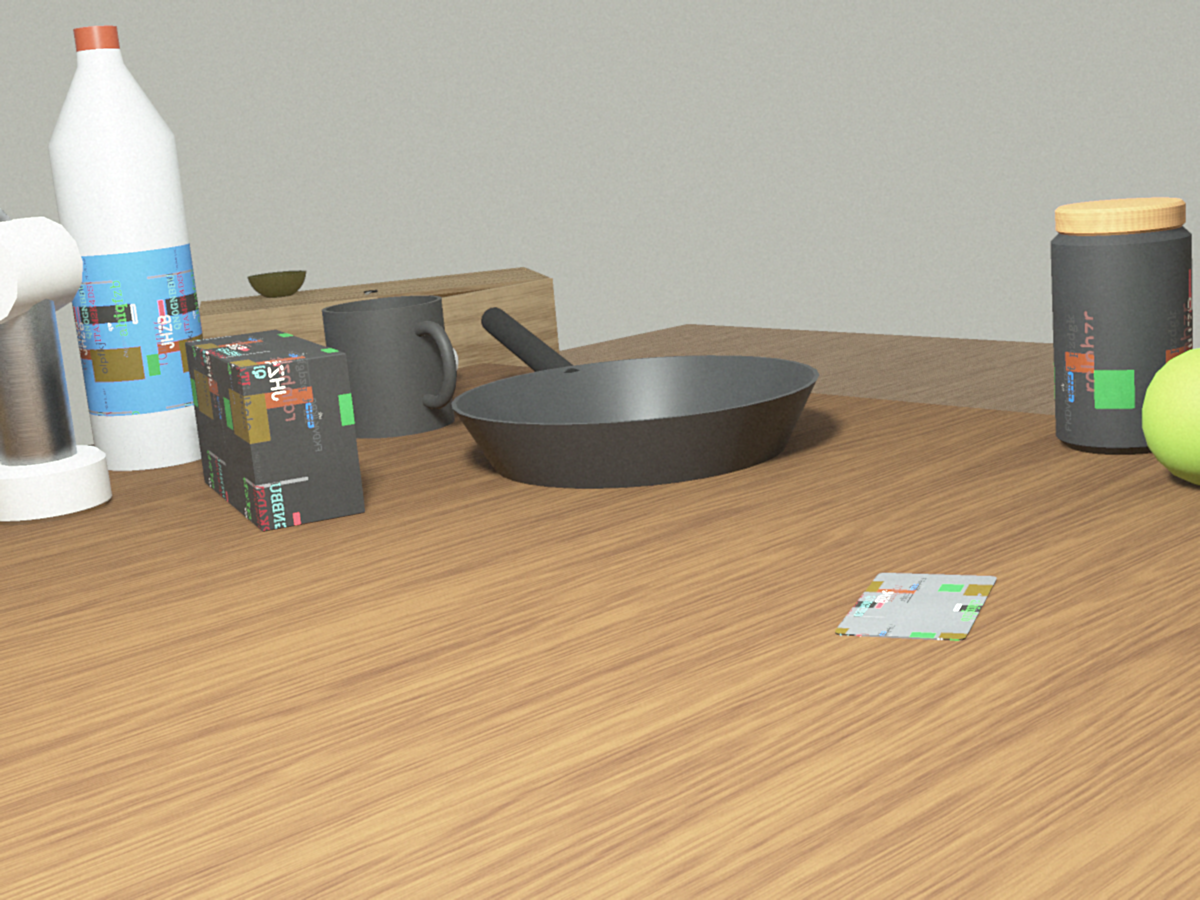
**Question:** Order the box at (276, 427) and the bottle at (127, 260) by distance to the camera: which is closest?
**Answer:** The box

**Question:** Order the card at (918, 606) and the pan at (626, 399) by distance to the camera: which is closest?
**Answer:** The card

**Question:** Order pixel (1187, 773) and pixel (722, 498) by distance to the camera: which is closest?
**Answer:** Pixel (1187, 773)

